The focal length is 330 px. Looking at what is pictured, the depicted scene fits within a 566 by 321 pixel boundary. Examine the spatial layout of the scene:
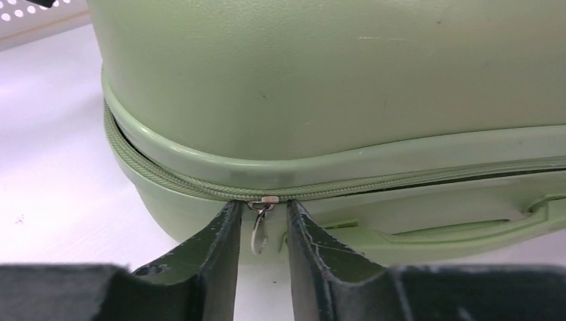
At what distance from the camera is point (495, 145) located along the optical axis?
153 millimetres

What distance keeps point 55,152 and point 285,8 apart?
0.972ft

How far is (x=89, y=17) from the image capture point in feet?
1.522

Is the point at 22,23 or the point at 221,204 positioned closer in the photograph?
the point at 221,204

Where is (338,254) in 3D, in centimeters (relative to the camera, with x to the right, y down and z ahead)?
(1.4, 2.4, 8.4)

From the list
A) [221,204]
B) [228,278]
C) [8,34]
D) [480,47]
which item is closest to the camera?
[228,278]

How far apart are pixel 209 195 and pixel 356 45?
0.284ft

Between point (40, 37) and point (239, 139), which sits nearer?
point (239, 139)

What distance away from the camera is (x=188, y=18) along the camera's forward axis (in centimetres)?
11.0

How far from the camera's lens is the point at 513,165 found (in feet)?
0.556

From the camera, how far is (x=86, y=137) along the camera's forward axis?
319 millimetres

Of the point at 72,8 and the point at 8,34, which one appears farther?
the point at 72,8

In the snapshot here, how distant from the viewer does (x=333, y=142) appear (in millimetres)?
136

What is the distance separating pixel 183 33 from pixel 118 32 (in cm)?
3.2

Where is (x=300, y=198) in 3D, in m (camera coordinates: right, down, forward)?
(0.008, 0.017, 0.148)

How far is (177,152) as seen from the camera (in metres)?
0.139

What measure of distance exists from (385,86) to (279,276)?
0.586ft

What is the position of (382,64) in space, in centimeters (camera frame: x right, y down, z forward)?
(3.5, -3.3, 11.8)

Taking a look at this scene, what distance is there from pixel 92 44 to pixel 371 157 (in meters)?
0.431

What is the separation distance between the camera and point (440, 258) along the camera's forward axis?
0.218m

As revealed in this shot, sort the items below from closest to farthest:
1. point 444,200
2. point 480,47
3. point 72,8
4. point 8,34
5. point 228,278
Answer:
point 228,278 < point 480,47 < point 444,200 < point 8,34 < point 72,8

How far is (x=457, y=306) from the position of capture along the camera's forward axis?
0.104ft

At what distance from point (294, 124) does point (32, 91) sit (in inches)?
14.47
